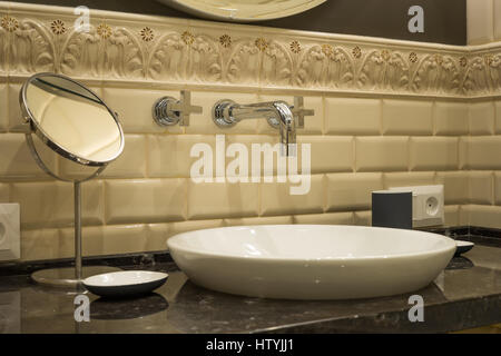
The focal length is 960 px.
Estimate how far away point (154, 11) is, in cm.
180.7
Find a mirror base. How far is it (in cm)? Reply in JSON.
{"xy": [68, 275], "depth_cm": 162.1}
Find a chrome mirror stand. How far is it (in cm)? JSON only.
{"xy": [78, 268], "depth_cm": 160.4}
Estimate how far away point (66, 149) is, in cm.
156.5
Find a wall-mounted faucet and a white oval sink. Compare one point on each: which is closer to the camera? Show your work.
Wall-mounted faucet: at (269, 114), depth ≈ 171.9 cm
White oval sink: at (312, 260), depth ≈ 139.6 cm
Compare the depths: 139.6 < 171.9
Closer: white oval sink
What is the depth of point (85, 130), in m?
1.630
